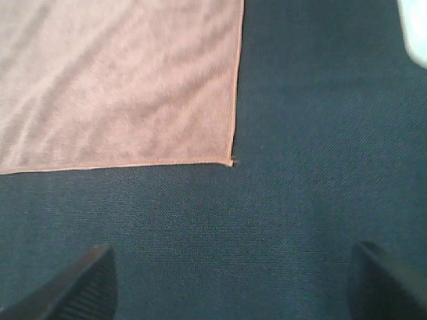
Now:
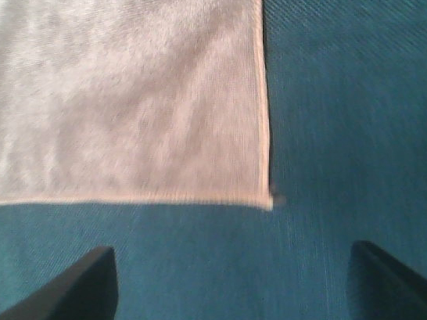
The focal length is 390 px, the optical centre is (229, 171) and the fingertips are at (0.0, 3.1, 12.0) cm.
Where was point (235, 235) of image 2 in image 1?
[206, 187]
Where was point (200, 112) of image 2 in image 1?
[195, 116]
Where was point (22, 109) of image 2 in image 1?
[70, 111]
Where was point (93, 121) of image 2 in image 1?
[123, 119]
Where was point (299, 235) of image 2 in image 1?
[247, 184]
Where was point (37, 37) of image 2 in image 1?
[97, 74]
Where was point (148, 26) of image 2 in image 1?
[173, 72]
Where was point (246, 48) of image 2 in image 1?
[227, 85]
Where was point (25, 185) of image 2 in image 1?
[54, 159]
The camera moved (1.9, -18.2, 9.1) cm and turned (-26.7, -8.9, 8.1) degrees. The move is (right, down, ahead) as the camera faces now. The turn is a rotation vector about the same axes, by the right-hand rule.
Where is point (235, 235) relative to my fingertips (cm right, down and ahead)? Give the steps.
Same point in image 1: (206, 187)
Lens distortion: small
Corrected for the turn = (206, 187) rotated by (26.7, 8.9, -8.1) degrees = (257, -7)
Parallax in y = -7 − 235 = -242 px
Pixels from centre = -7 − 171 = -178 px
Depth = (focal length × move down − pixels from centre × move ahead) / parallax = (390 × (-18.2) − (-178) × 9.1) / (-242) = (-7098 − (-1619.8)) / (-242) = -5478.2 / (-242) = 22.6 cm
Right of the camera = (x − centre x) × depth / focal length = (235 − 229) × 22.6 / 390 = 0.3 cm
Down from the camera = (y − centre y) × depth / focal length = (235 − 171) × 22.6 / 390 = 3.7 cm
Offset = (right, down, depth) − fingertips = (0.3, 3.7, 22.6) − (0.0, 3.1, 12.0) = (0.3, 0.6, 10.6) cm
Would closing now pinch that exact spot? no
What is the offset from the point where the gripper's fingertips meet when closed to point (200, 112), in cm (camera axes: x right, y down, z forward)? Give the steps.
Same point in image 1: (195, 116)
Lens distortion: small
Corrected for the turn = (195, 116) rotated by (26.7, 8.9, -8.1) degrees = (232, -96)
Parallax in y = -96 − 112 = -208 px
Pixels from centre = -96 − 171 = -267 px
Depth = (focal length × move down − pixels from centre × move ahead) / parallax = (390 × (-18.2) − (-267) × 9.1) / (-208) = (-7098 − (-2429.7)) / (-208) = -4668.3 / (-208) = 22.4 cm
Right of the camera = (x − centre x) × depth / focal length = (200 − 229) × 22.4 / 390 = -1.7 cm
Down from the camera = (y − centre y) × depth / focal length = (112 − 171) × 22.4 / 390 = -3.4 cm
Offset = (right, down, depth) − fingertips = (-1.7, -3.4, 22.4) − (0.0, 3.1, 12.0) = (-1.7, -6.5, 10.4) cm
Would closing now pinch that exact spot? no
